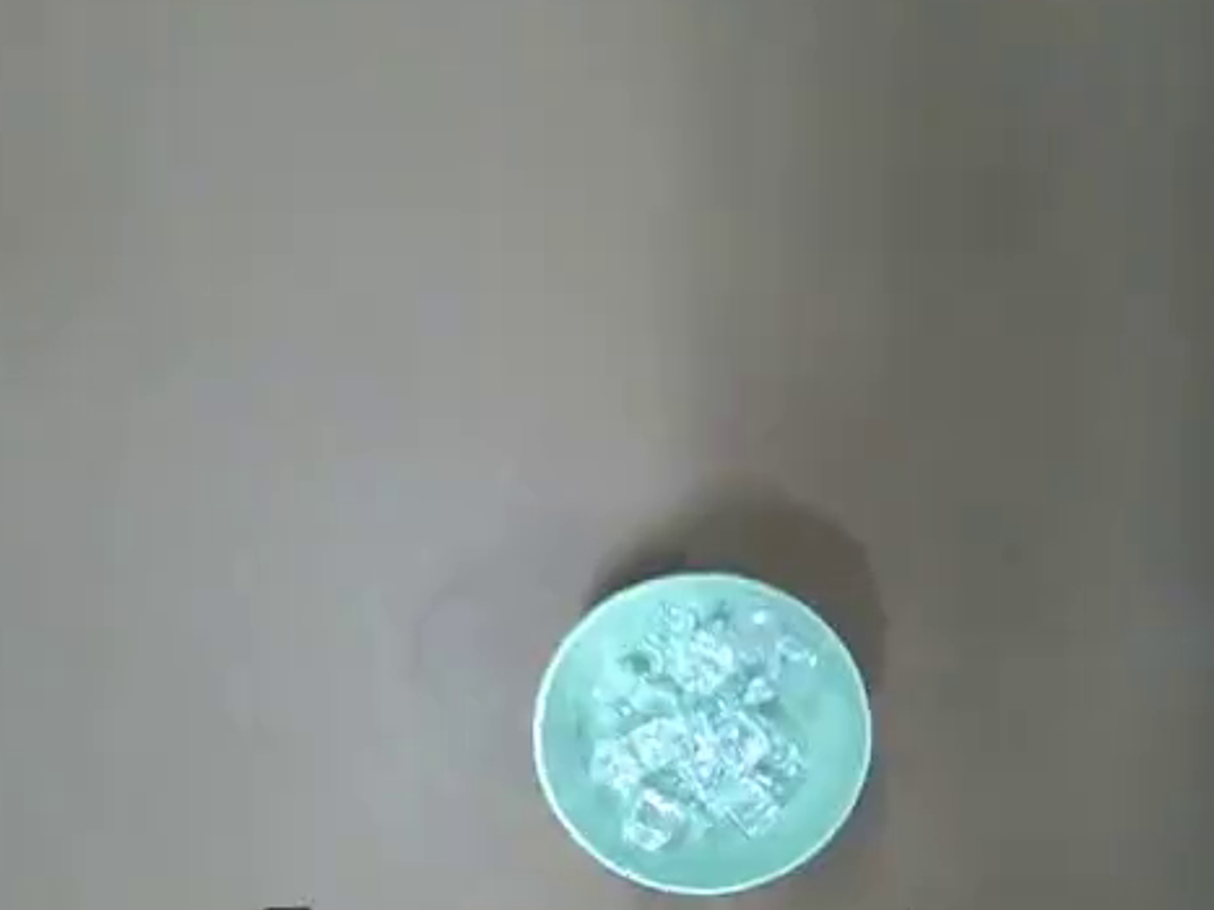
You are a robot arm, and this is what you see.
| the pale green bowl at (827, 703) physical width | 13.5 cm |
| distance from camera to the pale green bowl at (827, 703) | 42.1 cm |
